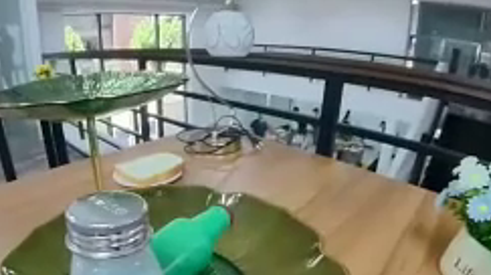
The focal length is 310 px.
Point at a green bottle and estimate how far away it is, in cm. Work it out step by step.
Location: (184, 243)
Opposite edges: (168, 225), (207, 263)
Apparent span = √((207 − 168)² + (263 − 225)²) = 54 px
True span ≈ 3.3 cm
Depth = focal length × true span ÷ apparent span = 310 × 3.3 ÷ 54 = 18.9 cm
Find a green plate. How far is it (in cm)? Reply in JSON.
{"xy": [269, 257], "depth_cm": 19.0}
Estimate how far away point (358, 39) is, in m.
5.061
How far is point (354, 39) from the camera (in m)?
5.095
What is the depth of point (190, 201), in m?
0.241
